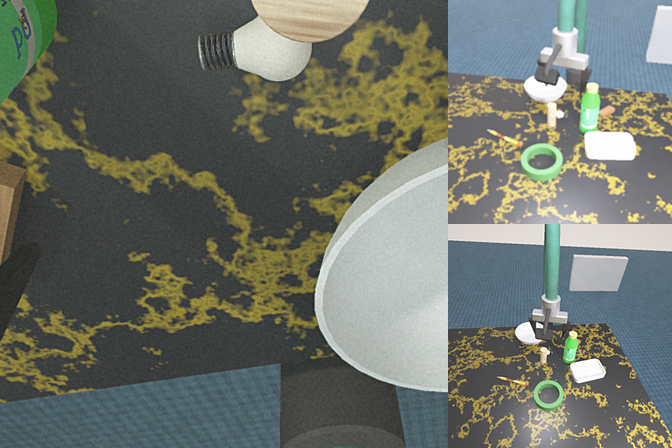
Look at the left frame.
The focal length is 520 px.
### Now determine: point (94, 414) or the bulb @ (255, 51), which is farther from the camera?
Point (94, 414).

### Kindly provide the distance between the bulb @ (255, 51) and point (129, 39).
5.0 cm.

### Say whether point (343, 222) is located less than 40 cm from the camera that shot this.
Yep.

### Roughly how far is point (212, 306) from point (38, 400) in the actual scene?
180.3 cm.

